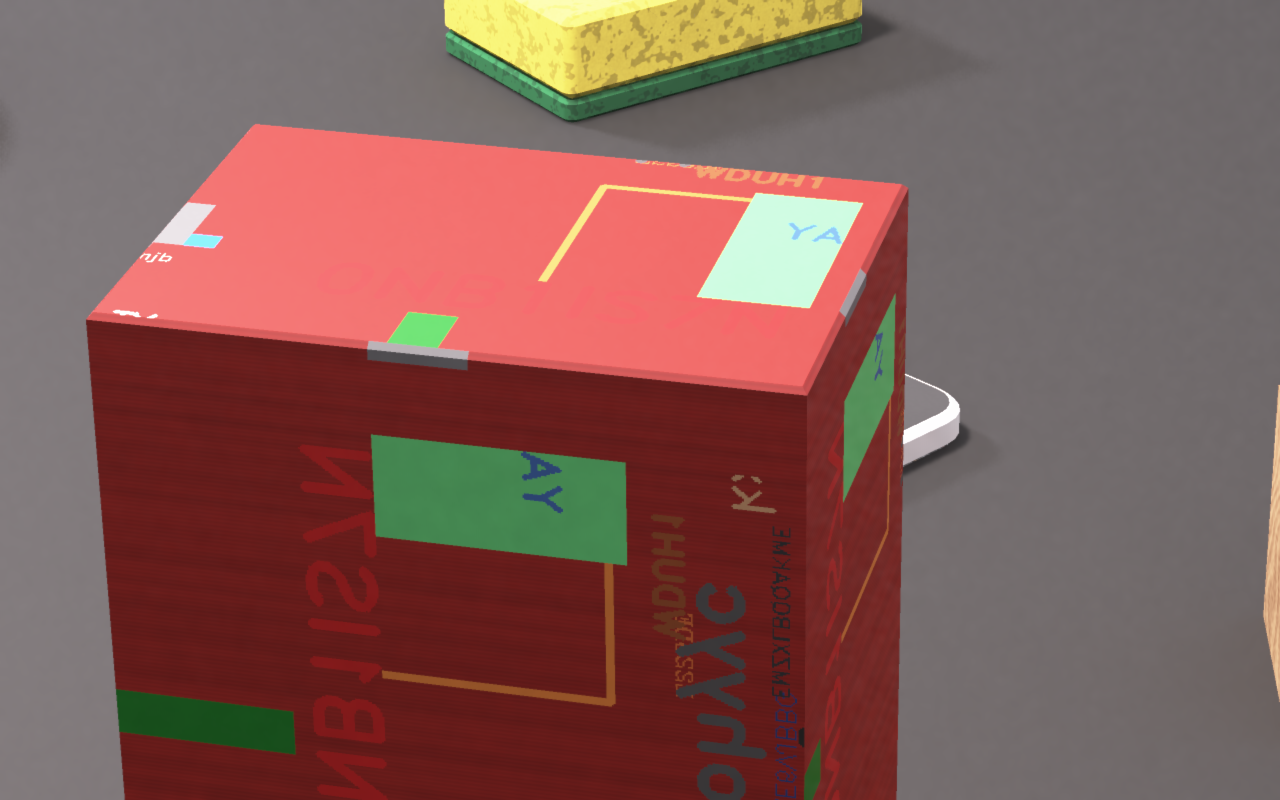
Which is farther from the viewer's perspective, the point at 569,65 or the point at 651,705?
the point at 569,65

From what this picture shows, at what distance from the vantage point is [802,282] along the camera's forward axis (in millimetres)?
526

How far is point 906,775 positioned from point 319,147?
0.734 ft

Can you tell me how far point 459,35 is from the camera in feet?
3.44

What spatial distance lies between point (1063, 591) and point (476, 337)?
0.31m

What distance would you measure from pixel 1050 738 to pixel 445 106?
0.33 m

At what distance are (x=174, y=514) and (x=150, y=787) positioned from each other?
0.04 metres

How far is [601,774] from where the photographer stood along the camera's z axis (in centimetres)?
53.2

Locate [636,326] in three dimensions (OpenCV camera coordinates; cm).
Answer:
(0.0, -0.9, 51.6)

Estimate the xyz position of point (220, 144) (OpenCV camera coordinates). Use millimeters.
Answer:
(-103, -63, 1004)

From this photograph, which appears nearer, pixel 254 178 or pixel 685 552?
pixel 685 552

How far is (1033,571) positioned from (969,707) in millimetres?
54

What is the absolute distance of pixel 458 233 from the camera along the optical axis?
1.776 feet

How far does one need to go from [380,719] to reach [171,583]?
0.03 metres

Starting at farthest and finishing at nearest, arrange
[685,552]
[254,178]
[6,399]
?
[6,399], [254,178], [685,552]

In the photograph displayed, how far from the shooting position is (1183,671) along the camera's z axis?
2.541 ft

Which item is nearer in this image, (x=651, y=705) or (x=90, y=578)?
(x=651, y=705)

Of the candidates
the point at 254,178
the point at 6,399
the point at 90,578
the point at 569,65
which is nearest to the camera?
the point at 254,178

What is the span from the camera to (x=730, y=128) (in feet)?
3.31

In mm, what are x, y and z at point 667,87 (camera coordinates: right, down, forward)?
(7, -78, 1025)

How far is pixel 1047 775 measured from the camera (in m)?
0.74

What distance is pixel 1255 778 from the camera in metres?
0.74

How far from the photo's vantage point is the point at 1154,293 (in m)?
0.92
